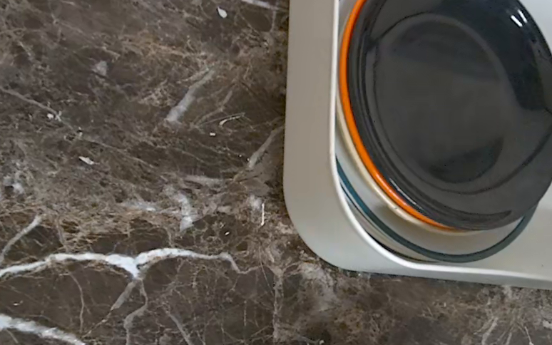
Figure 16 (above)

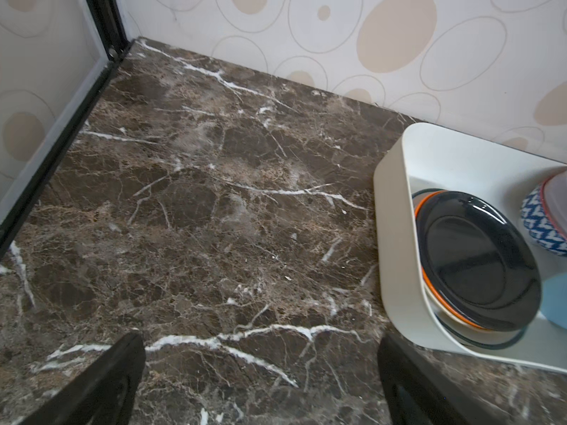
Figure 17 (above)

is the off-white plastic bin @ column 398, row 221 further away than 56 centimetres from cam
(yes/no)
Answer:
No.
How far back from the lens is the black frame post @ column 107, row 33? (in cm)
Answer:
36.0 centimetres.
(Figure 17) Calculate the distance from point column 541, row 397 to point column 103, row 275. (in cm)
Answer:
50.9 centimetres.
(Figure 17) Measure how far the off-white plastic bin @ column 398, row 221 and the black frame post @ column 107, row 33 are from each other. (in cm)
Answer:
50.6 centimetres.
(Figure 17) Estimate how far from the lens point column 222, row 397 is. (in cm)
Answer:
21.6 centimetres.
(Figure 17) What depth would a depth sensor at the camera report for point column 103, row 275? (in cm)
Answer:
22.5 centimetres.
